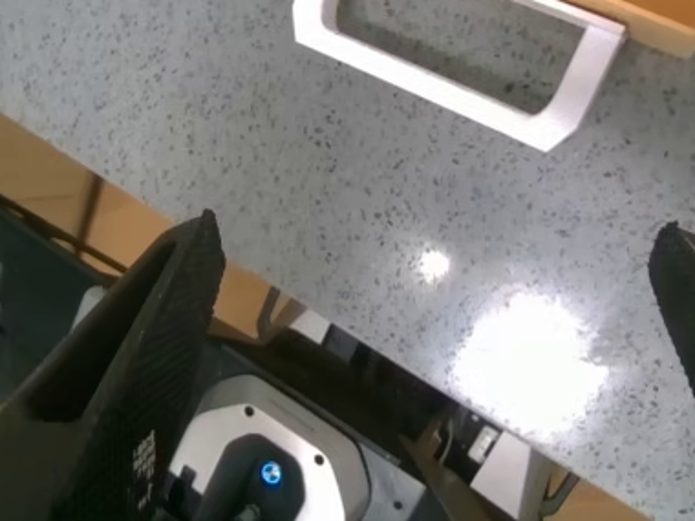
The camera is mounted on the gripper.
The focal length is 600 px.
Prompt: Depth reading at pixel (684, 225)?
[a] 10.2 in
[b] 17.8 in
Response: a

Prompt: Going by depth from the camera, is pixel (348, 220) the nearer one relative to the handle located at (432, 79)?
[a] Yes
[b] No
Response: b

Prompt: Find the depth of pixel (527, 238).
[a] 11.5 in
[b] 6.3 in
Response: a

